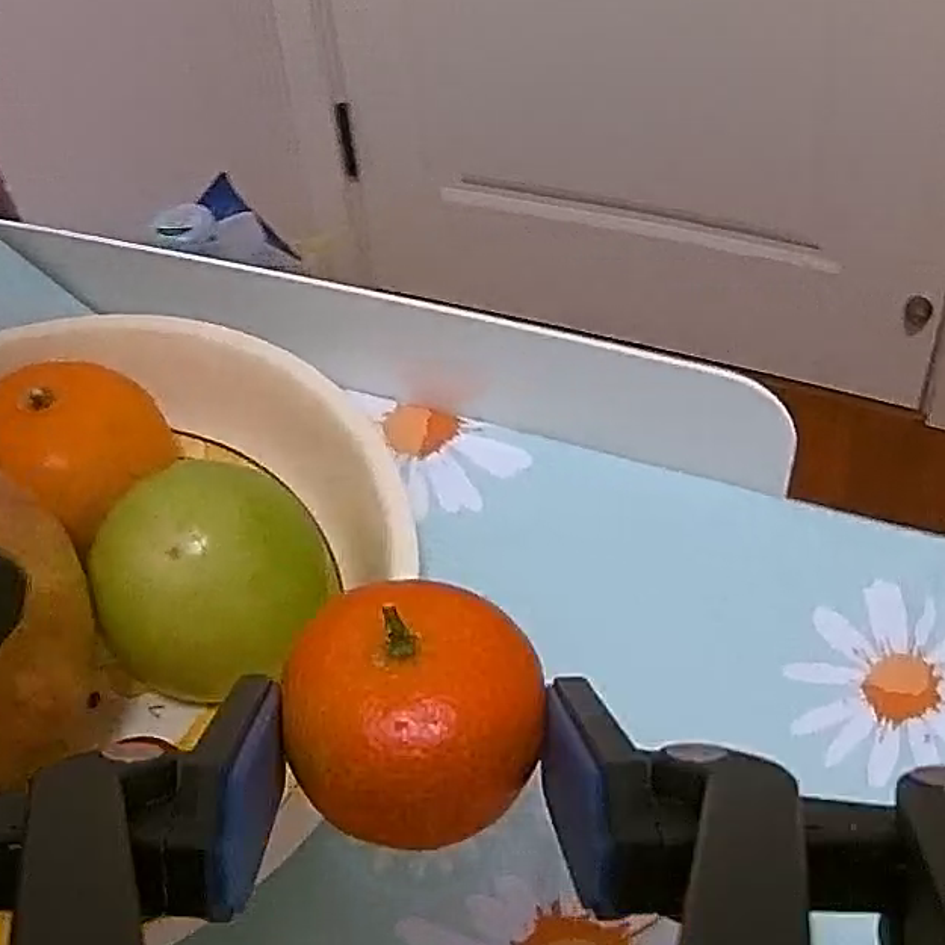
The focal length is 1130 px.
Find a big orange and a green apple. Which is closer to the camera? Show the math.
Big orange: pixel (408, 690), depth ≈ 12.7 cm
Green apple: pixel (207, 566), depth ≈ 22.6 cm
Depths: 12.7 < 22.6
Closer: big orange
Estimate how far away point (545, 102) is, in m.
1.234
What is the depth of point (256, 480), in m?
0.243
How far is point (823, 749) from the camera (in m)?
0.234
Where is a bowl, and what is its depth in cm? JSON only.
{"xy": [241, 396], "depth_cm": 30.0}
